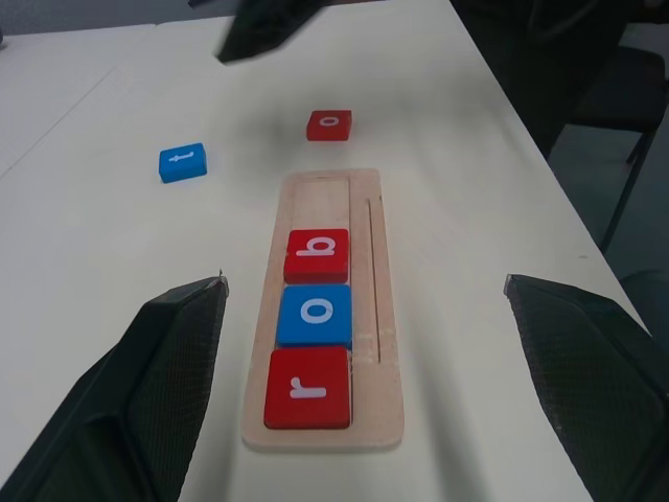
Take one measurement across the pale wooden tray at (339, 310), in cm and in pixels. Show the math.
True size ≈ 5.7 cm
Opposite edges: (260, 310), (393, 310)
Apparent size = 393 − 260 = 133 px
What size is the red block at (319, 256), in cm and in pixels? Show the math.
True size ≈ 2.9 cm
Opposite edges: (286, 256), (348, 256)
Apparent size = 348 − 286 = 62 px
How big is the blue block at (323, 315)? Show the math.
True size ≈ 3.0 cm
Opposite edges: (279, 314), (351, 317)
Apparent size = √((351 − 279)² + (317 − 314)²) = 72 px
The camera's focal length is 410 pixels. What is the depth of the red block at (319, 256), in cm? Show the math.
Distance from the camera = focal length × true size ÷ apparent size = 410 × 2.9 ÷ 62 = 19.2 cm
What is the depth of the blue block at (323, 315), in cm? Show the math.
Distance from the camera = focal length × true size ÷ apparent size = 410 × 3.0 ÷ 72 = 17.1 cm
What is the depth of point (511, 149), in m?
0.288
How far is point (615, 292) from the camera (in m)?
0.197
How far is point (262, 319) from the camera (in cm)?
17.6
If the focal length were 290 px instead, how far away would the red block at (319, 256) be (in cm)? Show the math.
Distance from the camera = focal length × true size ÷ apparent size = 290 × 2.9 ÷ 62 = 13.6 cm
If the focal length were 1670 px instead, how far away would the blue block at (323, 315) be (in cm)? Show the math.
Distance from the camera = focal length × true size ÷ apparent size = 1670 × 3.0 ÷ 72 = 69.6 cm
